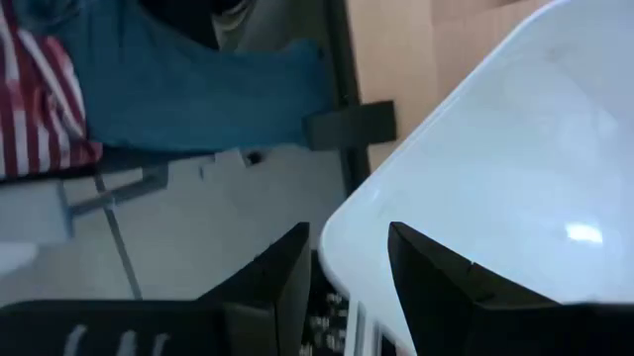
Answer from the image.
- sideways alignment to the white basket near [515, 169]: right 3.8 inches
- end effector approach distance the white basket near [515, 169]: 2.8 inches
